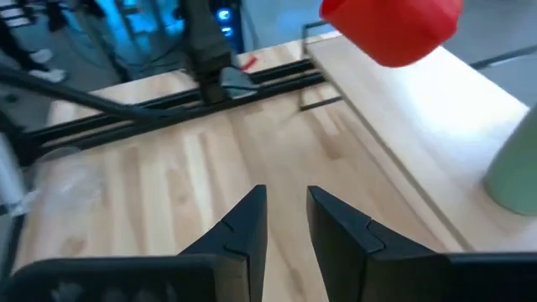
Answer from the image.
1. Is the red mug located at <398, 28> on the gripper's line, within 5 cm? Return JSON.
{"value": false}
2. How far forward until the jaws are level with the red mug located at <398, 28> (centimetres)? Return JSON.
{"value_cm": 14.9}
